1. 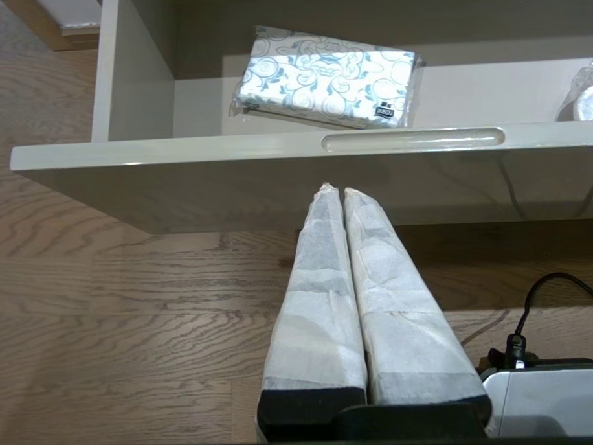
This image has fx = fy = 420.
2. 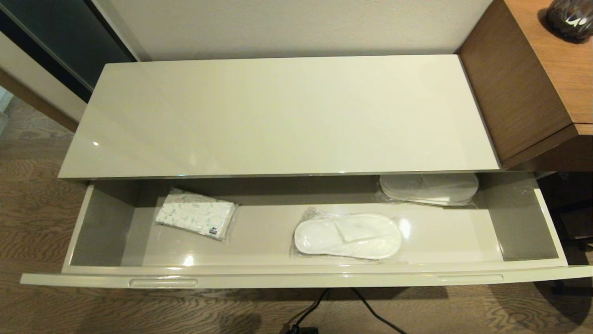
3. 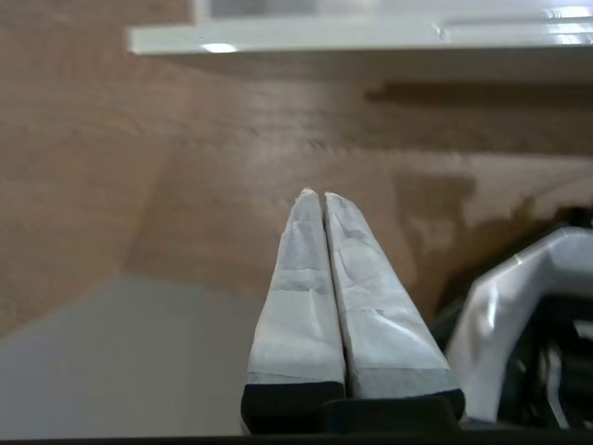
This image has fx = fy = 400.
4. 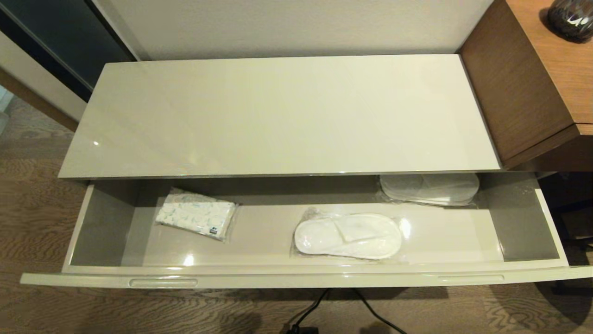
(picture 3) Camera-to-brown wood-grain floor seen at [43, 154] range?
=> roughly 1074 mm
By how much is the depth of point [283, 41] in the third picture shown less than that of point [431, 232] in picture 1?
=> 589 mm
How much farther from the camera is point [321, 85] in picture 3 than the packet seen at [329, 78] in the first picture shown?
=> 369 mm
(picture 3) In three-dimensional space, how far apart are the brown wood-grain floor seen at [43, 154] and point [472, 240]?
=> roughly 1114 mm
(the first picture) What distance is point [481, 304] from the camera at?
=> roughly 838 mm
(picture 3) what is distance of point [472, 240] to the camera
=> roughly 858 mm
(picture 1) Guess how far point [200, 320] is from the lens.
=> roughly 863 mm
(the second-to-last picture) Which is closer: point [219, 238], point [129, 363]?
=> point [129, 363]
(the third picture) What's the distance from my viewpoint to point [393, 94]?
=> roughly 834 mm
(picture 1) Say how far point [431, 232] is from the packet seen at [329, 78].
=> roughly 488 mm
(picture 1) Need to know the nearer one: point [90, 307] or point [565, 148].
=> point [565, 148]
